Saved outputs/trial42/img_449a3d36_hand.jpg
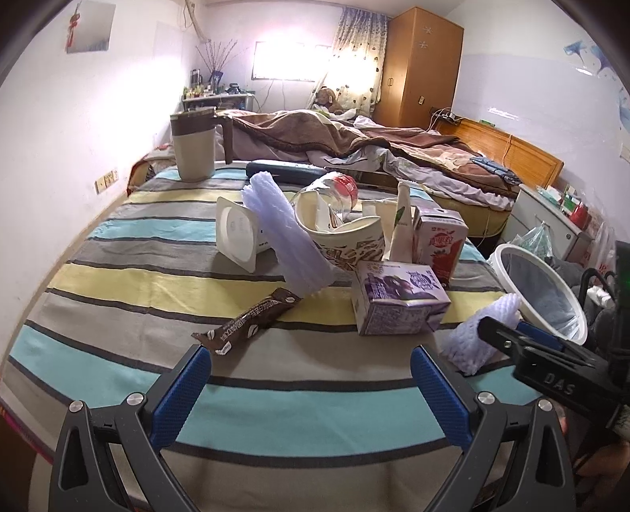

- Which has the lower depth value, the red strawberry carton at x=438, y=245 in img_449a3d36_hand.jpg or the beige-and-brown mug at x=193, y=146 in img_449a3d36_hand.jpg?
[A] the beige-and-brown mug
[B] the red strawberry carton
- [B]
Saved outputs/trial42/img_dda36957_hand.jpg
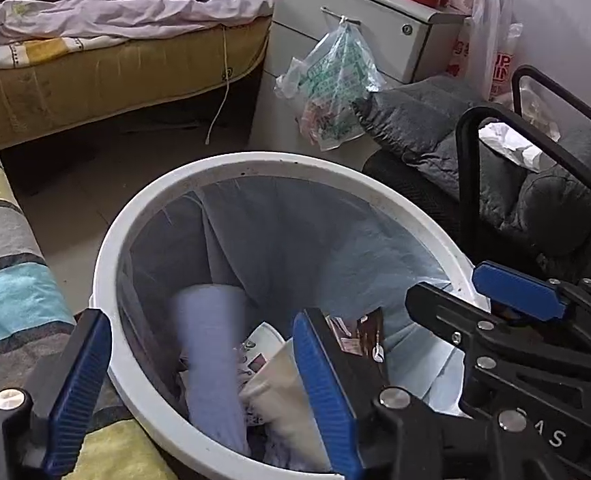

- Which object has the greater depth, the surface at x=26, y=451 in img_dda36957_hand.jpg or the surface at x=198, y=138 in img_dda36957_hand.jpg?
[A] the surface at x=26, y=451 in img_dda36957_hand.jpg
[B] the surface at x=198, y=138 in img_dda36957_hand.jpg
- [B]
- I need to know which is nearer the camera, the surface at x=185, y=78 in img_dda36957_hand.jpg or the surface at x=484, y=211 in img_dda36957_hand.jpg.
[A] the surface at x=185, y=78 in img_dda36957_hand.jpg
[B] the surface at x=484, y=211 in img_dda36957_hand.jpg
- [B]
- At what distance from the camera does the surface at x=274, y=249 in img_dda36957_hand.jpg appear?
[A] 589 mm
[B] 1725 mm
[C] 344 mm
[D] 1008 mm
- [C]
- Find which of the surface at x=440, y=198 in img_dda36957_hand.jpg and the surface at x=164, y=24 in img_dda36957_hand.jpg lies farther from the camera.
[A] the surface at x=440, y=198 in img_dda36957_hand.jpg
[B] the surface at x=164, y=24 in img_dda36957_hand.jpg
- [B]
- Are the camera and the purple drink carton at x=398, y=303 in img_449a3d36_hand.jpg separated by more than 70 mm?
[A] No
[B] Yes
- [B]
